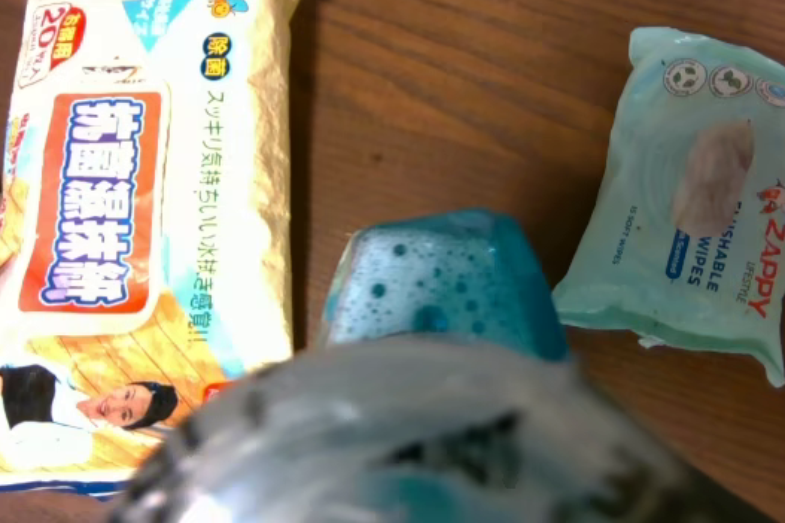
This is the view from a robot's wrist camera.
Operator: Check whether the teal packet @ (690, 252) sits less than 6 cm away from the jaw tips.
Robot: no
